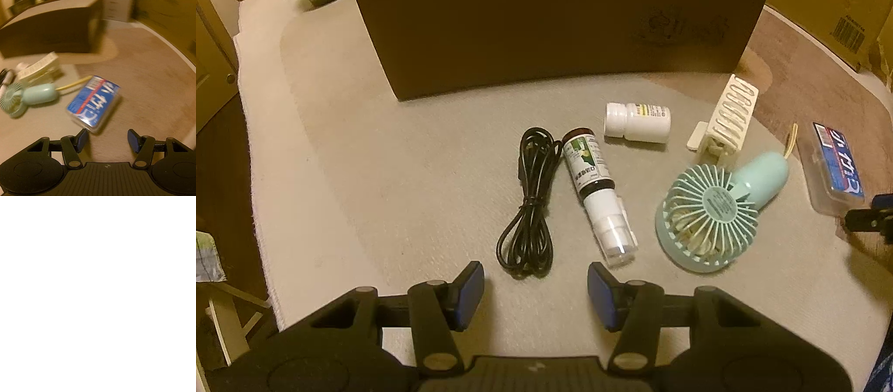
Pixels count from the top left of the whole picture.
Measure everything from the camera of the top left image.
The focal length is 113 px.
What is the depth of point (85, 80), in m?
0.203
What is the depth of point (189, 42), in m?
0.249
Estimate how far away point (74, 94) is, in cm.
19.9
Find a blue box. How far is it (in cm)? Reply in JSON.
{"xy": [93, 102], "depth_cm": 15.5}
